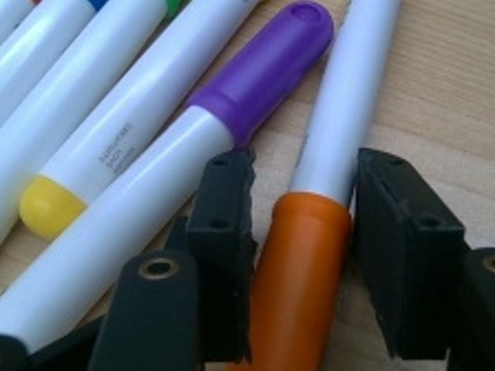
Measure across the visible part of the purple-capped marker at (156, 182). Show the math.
Physical span ≈ 1.3 cm
Endpoints: (135, 162), (180, 205)
Span in pixels = √((180 - 135)² + (205 - 162)²) = 62 px
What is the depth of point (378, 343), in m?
0.099
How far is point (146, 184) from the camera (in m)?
0.102
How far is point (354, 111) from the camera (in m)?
0.114
